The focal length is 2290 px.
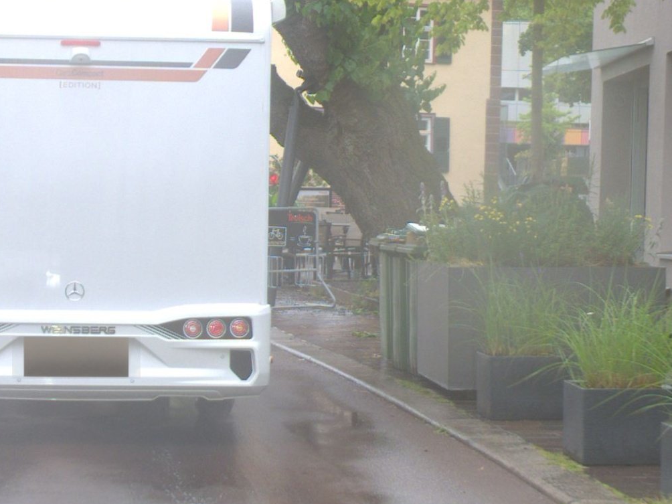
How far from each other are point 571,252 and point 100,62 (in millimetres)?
4277

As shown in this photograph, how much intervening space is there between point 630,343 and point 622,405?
0.44 m

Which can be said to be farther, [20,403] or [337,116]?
[337,116]

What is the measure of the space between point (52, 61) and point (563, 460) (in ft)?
11.6

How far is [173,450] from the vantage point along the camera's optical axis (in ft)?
48.3

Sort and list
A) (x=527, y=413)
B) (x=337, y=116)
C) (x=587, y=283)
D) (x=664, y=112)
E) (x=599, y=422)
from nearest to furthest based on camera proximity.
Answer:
(x=599, y=422) → (x=527, y=413) → (x=587, y=283) → (x=337, y=116) → (x=664, y=112)

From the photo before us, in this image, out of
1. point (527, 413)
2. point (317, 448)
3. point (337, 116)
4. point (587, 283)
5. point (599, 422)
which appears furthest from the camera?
point (337, 116)

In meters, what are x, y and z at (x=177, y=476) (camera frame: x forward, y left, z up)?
(12.95, 0.90, -1.26)

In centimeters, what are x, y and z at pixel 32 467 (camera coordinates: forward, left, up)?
(1261, 167, -118)

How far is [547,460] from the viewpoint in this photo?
12337 mm

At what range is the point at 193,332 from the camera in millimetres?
12771

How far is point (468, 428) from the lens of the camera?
554 inches

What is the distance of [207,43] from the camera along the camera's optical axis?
42.0 ft

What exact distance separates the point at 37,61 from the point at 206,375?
1.98 metres

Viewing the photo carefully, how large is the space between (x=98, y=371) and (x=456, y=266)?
3.92 metres

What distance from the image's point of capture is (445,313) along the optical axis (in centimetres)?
1641

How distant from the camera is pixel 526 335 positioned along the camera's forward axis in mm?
14456

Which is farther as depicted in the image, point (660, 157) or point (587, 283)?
point (660, 157)

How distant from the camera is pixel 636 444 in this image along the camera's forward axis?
39.4 ft

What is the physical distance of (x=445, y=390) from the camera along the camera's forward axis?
16189 mm

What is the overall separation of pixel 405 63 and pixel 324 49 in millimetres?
966

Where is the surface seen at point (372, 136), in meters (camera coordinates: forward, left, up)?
(25.58, -0.41, 1.27)
